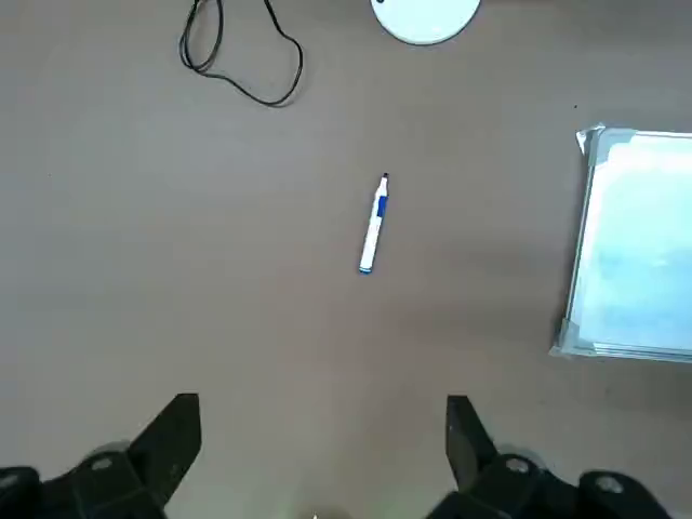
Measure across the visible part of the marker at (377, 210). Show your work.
Real size ≈ 13.7 cm
Edge pixels: (364, 274), (386, 173)
Apparent size = √((386 − 364)² + (274 − 173)²) = 103 px
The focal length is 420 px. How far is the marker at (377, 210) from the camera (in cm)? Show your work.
Distance = focal length × real size ÷ apparent size = 420 × 13.7 ÷ 103 = 55.9 cm
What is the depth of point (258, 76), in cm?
54.8
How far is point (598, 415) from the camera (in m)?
0.590
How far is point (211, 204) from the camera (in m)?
0.579
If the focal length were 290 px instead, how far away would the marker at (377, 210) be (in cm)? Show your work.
Distance = focal length × real size ÷ apparent size = 290 × 13.7 ÷ 103 = 38.6 cm
